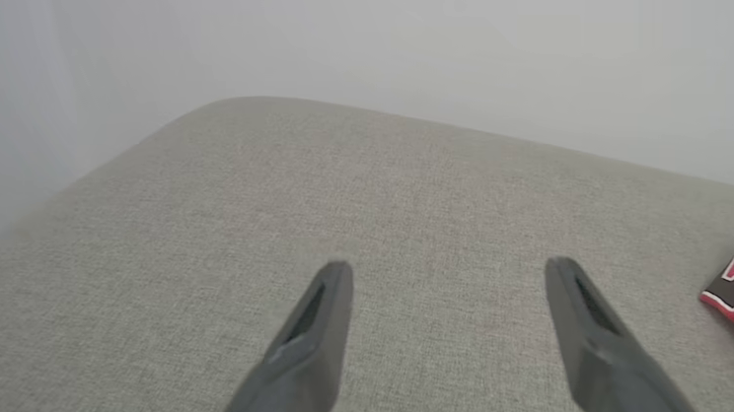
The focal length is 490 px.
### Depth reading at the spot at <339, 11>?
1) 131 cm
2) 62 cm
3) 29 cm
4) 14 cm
2)

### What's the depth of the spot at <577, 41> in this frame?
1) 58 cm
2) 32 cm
1)

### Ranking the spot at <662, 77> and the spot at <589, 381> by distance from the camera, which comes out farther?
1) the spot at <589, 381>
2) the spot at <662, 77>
2)

